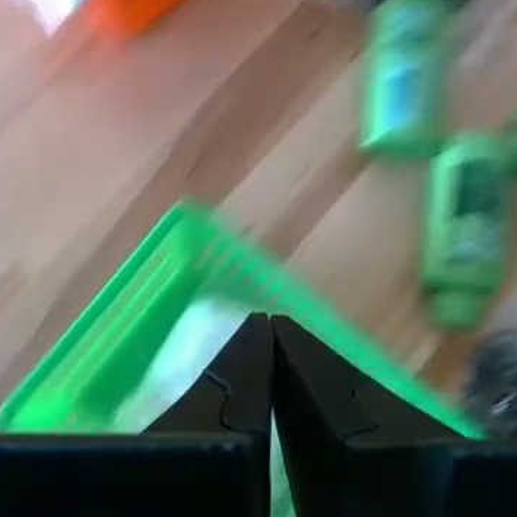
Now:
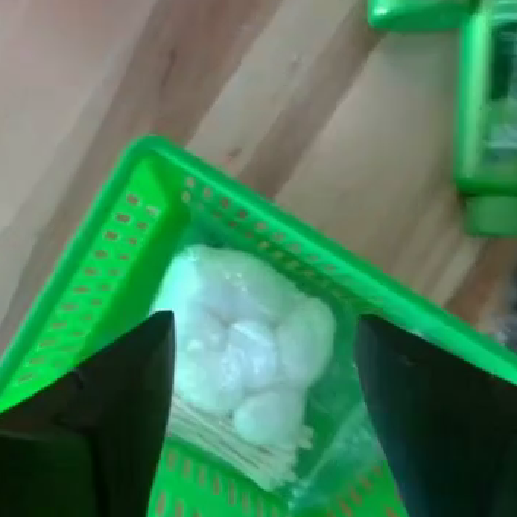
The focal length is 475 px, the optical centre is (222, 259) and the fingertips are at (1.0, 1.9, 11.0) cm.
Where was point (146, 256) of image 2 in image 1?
[157, 308]
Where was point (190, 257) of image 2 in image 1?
[203, 307]
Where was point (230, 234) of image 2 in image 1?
[237, 293]
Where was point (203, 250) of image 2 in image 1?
[214, 303]
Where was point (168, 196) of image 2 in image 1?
[187, 258]
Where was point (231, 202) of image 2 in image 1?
[242, 267]
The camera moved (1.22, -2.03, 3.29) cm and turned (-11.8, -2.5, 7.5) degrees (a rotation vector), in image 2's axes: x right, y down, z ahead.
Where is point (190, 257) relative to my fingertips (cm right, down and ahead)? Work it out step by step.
Same point in image 1: (203, 307)
Lens distortion: small
With the camera's turn undone = (203, 307) rotated by (11.8, 2.5, -7.5) degrees = (224, 210)
Parallax in y = 210 - 257 = -47 px
Pixels from centre = 210 - 259 = -49 px
Depth = (focal length * move down - pixels from centre * move ahead) / parallax = (475 * (-2.03) - (-49) * 3.29) / (-47) = (-964.25 - (-161.21)) / (-47) = -803.04 / (-47) = 17.1 cm
Right of the camera = (x - centre x) * depth / focal length = (190 - 222) * 17.1 / 475 = -1.2 cm
Down from the camera = (y - centre y) * depth / focal length = (257 - 259) * 17.1 / 475 = -0.1 cm
From the fingertips = (right, down, depth) - fingertips = (-1.2, -0.1, 17.1) - (1.0, 1.9, 11.0) = (-2.2, -2.0, 6.1) cm
If I closed now, would that point be between the fingertips? no
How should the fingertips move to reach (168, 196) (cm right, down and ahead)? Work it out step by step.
Same point in image 1: (187, 258)
Lens distortion: small
With the camera's turn undone = (187, 258) rotated by (11.8, 2.5, -7.5) degrees = (201, 162)
Parallax in y = 162 - 196 = -34 px
Pixels from centre = 162 - 259 = -97 px
Depth = (focal length * move down - pixels from centre * move ahead) / parallax = (475 * (-2.03) - (-97) * 3.29) / (-34) = (-964.25 - (-319.13)) / (-34) = -645.12 / (-34) = 19.0 cm
Right of the camera = (x - centre x) * depth / focal length = (168 - 222) * 19.0 / 475 = -2.2 cm
Down from the camera = (y - centre y) * depth / focal length = (196 - 259) * 19.0 / 475 = -2.5 cm
From the fingertips = (right, down, depth) - fingertips = (-2.2, -2.5, 19.0) - (1.0, 1.9, 11.0) = (-3.2, -4.4, 8.0) cm
If I closed now, would that point be between the fingertips? no
